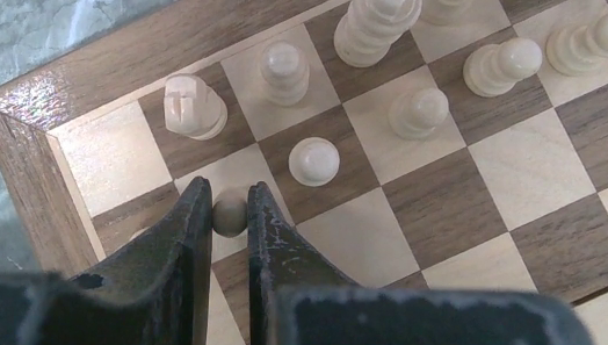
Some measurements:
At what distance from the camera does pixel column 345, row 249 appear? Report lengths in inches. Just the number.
6.6

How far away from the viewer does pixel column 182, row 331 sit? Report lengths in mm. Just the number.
80

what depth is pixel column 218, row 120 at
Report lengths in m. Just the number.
0.155

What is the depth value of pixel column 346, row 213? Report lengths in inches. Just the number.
6.6

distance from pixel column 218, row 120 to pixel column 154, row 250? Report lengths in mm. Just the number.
70

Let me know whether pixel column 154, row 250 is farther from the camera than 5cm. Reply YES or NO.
YES

